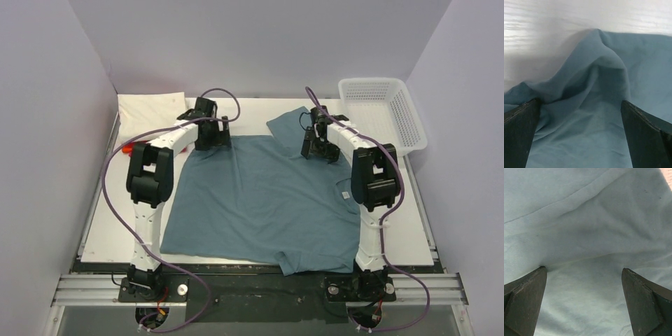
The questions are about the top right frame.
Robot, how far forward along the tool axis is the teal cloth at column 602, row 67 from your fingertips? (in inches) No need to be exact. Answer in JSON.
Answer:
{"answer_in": 1}
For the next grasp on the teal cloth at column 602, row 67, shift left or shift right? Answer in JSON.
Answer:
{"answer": "right"}
